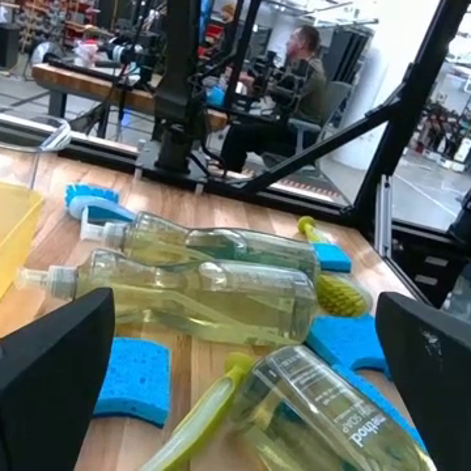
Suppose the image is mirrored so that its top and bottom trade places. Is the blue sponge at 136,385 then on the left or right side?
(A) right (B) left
B

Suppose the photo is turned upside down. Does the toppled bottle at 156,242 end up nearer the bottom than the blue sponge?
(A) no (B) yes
B

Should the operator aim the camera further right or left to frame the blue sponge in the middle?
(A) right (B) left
B

